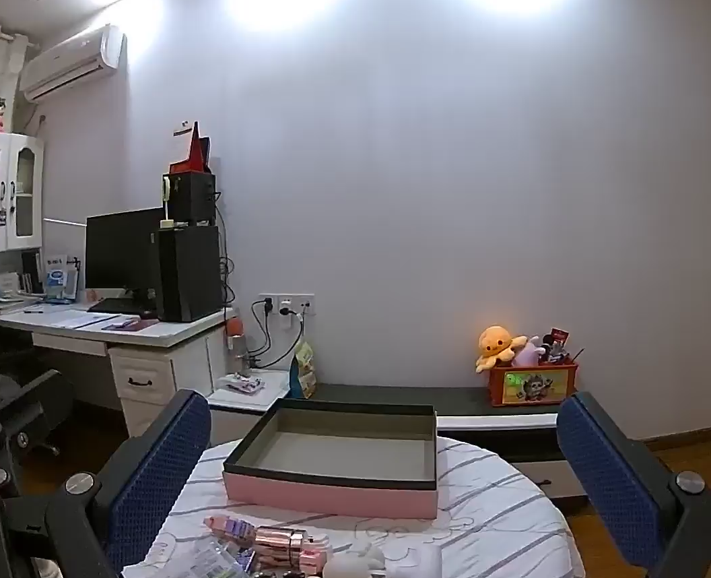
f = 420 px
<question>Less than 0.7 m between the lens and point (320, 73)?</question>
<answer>No</answer>
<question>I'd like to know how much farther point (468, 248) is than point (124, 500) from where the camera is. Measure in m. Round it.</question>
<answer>Approx. 1.5 m</answer>
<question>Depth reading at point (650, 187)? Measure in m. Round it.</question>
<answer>Approx. 1.4 m</answer>
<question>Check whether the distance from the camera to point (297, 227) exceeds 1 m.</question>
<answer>Yes</answer>
